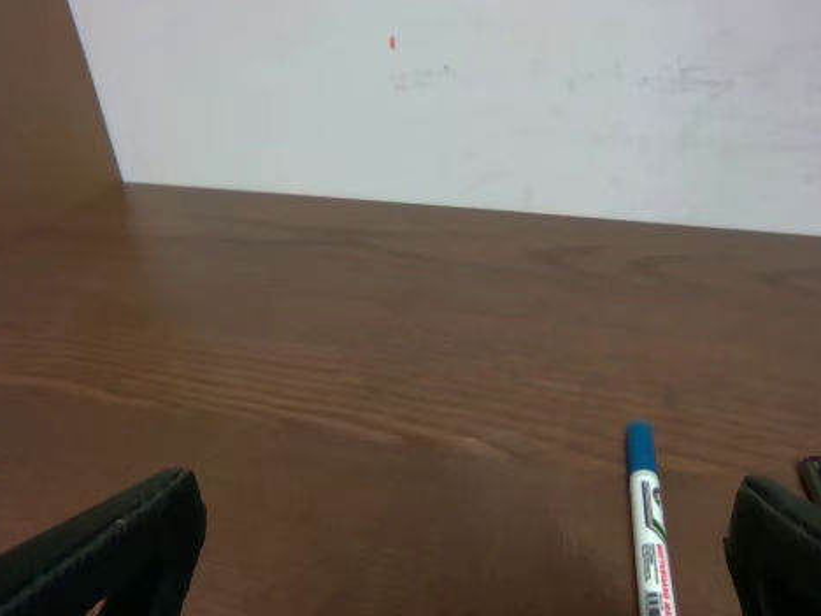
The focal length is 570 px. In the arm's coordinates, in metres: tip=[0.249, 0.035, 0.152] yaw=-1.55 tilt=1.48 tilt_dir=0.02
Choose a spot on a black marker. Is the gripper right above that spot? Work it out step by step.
Black marker: at (818, 478)
Going straight down, the gripper lands: below the picture
Error right in the picture ≈ 0.190 m
Error up in the picture ≈ 0.144 m
Picture right, in the arm's axes = (cos(yaw), sin(yaw)) = (cos(-1.55), sin(-1.55)) = (0.021, -1.000)
Picture up, in the arm's axes = (-sin(yaw), cos(yaw)) = (1.000, 0.021)
Move = error right × picture right + error up × picture up = 0.190 × (0.021, -1.000) + 0.144 × (1.000, 0.021) = (0.148, -0.187) m
Goal = tip + move = (0.249, 0.035) + (0.148, -0.187) = (0.397, -0.152) m
Distance to move = √(0.148² + (-0.187)²) = 0.238 m
Lined up (within 0.02 m)? 0.238 ≥ 0.02, so no
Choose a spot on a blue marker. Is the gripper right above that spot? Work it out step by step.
Blue marker: at (651, 537)
Going straight down, the gripper lands: below the picture
Error right in the picture ≈ 0.089 m
Error up in the picture ≈ 0.103 m
Picture right, in the arm's axes = (cos(yaw), sin(yaw)) = (cos(-1.55), sin(-1.55)) = (0.021, -1.000)
Picture up, in the arm's axes = (-sin(yaw), cos(yaw)) = (1.000, 0.021)
Move = error right × picture right + error up × picture up = 0.089 × (0.021, -1.000) + 0.103 × (1.000, 0.021) = (0.105, -0.087) m
Goal = tip + move = (0.249, 0.035) + (0.105, -0.087) = (0.354, -0.052) m
Distance to move = √(0.105² + (-0.087)²) = 0.136 m
Lined up (within 0.02 m)? 0.136 ≥ 0.02, so no
